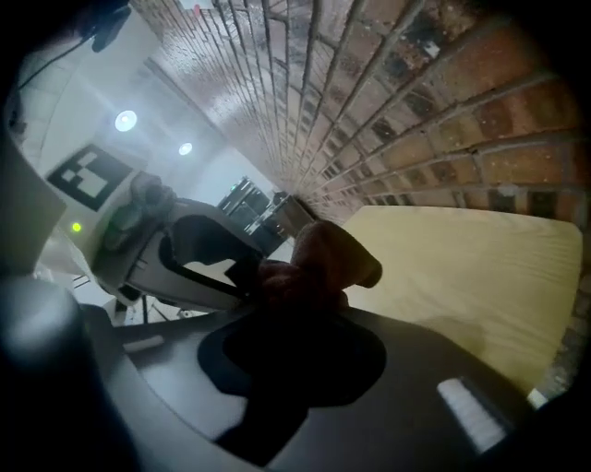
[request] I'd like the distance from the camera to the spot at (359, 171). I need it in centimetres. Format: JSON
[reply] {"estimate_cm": 40}
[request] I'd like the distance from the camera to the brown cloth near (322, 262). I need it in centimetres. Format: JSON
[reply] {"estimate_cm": 10}
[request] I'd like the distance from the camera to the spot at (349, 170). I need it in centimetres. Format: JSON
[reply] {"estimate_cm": 43}
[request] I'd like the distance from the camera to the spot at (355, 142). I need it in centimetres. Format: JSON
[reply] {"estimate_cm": 30}
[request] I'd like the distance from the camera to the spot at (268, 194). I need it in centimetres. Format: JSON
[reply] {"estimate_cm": 537}
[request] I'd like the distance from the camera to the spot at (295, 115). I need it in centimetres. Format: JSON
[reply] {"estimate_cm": 39}
